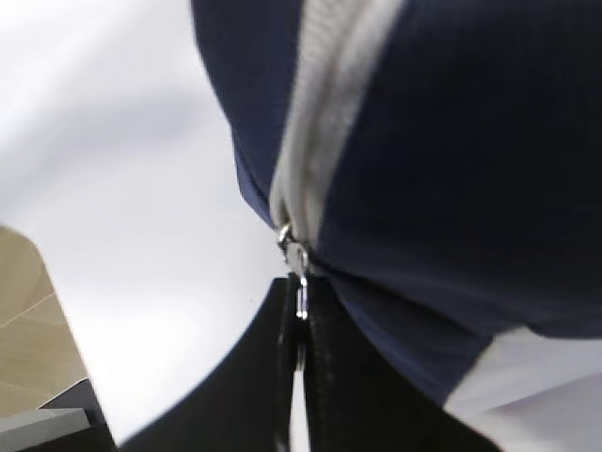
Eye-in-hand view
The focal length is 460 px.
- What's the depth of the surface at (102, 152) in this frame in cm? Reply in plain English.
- It's about 28.4 centimeters away.
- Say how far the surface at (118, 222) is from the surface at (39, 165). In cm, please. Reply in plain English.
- Best guess: 7.4 centimeters.
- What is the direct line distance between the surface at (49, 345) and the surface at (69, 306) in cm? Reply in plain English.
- Around 88.6 centimeters.
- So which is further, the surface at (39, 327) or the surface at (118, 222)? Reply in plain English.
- Farther: the surface at (39, 327)
